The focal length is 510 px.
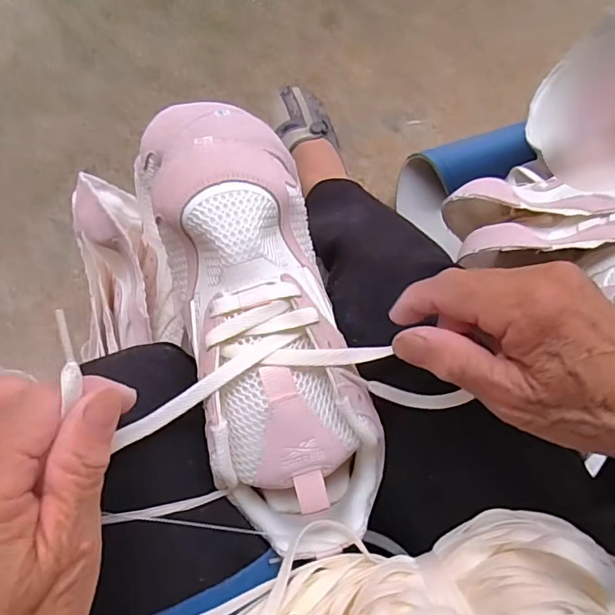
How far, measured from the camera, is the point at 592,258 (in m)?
0.453

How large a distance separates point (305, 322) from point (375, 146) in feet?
1.947

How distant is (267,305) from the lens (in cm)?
26.1

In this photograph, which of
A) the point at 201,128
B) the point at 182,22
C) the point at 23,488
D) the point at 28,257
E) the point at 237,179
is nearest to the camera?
the point at 23,488

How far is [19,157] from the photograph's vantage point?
0.783m

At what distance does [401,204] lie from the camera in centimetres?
72.6

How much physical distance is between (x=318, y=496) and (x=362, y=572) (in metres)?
0.048

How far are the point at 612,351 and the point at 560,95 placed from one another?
47.8 centimetres

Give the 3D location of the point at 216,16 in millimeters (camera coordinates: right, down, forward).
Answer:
(-150, -480, 841)

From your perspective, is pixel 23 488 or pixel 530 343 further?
pixel 530 343

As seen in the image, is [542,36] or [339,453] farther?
[542,36]

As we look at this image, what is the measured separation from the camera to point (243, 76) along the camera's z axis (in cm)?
81.0

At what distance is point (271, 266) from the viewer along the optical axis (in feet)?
0.864

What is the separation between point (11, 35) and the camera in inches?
32.91

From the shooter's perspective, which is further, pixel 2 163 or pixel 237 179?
pixel 2 163

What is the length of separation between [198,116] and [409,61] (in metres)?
0.644

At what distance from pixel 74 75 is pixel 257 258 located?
2.411ft

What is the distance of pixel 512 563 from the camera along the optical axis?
238mm

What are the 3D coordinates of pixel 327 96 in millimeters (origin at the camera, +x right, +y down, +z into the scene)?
(32, -333, 805)

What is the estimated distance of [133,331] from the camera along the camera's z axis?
406mm

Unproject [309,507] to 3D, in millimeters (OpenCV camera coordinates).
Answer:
(1, 105, 266)

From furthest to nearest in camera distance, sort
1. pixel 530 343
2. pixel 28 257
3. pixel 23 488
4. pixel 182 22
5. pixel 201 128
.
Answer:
pixel 182 22
pixel 28 257
pixel 201 128
pixel 530 343
pixel 23 488

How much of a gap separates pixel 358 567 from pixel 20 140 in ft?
2.649
